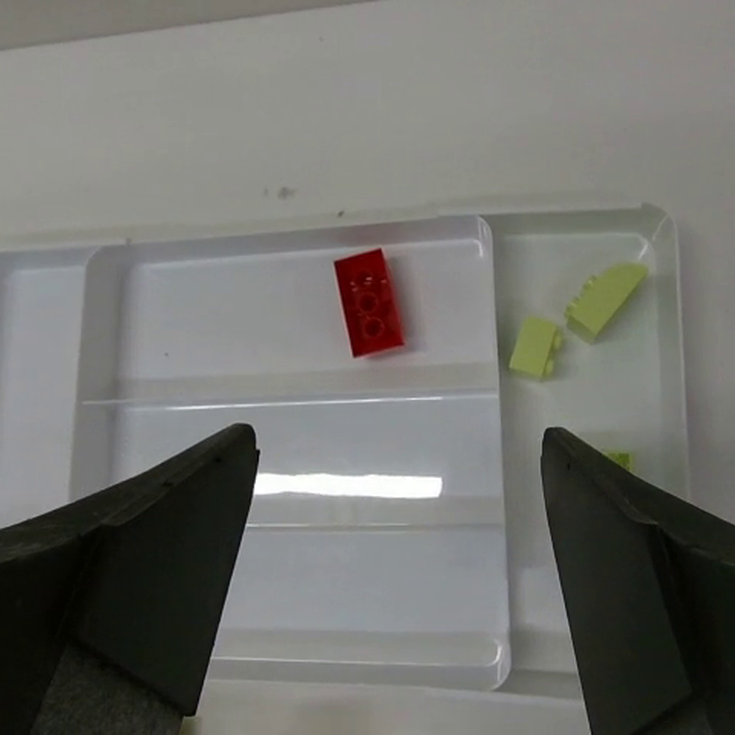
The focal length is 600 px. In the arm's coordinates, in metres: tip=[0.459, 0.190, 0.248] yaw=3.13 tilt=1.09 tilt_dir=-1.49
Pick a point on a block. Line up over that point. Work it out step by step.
Block: pixel (366, 290)
Going straight down, the gripper lands at: (477, 471)
Gap right in the image: about -0.063 m
Gap up in the image: about 0.108 m
Image right, in the arm's axes = (cos(yaw), sin(yaw)) = (cos(3.13), sin(3.13)) = (-1.000, 0.012)
Image up, in the arm's axes = (-sin(yaw), cos(yaw)) = (-0.012, -1.000)
Move = gap right * image right + gap up * image up = -0.063 * (-1.000, 0.012) + 0.108 * (-0.012, -1.000) = (0.062, -0.109) m
Goal = tip + move = (0.459, 0.190) + (0.062, -0.109) = (0.521, 0.081) m
Length of the move = sqrt(0.062^2 + (-0.109)^2) = 0.125 m
Lined up before moving (within 0.02 m)? 0.125 >= 0.02, so no
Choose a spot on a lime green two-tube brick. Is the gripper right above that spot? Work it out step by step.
Lime green two-tube brick: pixel (608, 290)
Going straight down, the gripper lands at: (477, 471)
Gap right in the image: about 0.078 m
Gap up in the image: about 0.099 m
Image right, in the arm's axes = (cos(yaw), sin(yaw)) = (cos(3.13), sin(3.13)) = (-1.000, 0.012)
Image up, in the arm's axes = (-sin(yaw), cos(yaw)) = (-0.012, -1.000)
Move = gap right * image right + gap up * image up = 0.078 * (-1.000, 0.012) + 0.099 * (-0.012, -1.000) = (-0.079, -0.098) m
Goal = tip + move = (0.459, 0.190) + (-0.079, -0.098) = (0.380, 0.092) m
Length of the move = sqrt((-0.079)^2 + (-0.098)^2) = 0.126 m
Lined up (within 0.02 m)? 0.126 >= 0.02, so no
